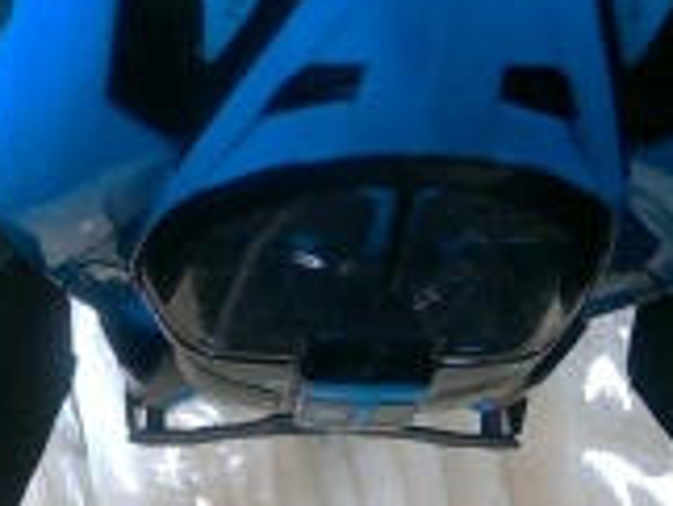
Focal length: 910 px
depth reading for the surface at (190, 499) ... 0.200 metres
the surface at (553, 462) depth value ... 0.205 metres
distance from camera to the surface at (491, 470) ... 0.204 metres
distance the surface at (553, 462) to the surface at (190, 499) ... 0.080 metres
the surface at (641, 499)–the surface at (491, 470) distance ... 0.035 metres
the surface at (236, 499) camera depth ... 0.201 metres
